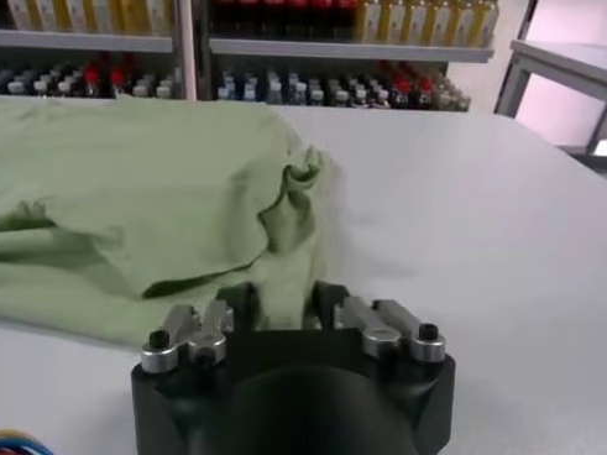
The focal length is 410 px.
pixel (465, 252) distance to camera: 27.8 cm
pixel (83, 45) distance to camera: 113.8 cm
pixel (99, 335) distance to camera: 22.8 cm
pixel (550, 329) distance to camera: 22.6 cm
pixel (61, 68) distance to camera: 134.9 cm
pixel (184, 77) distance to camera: 113.4 cm
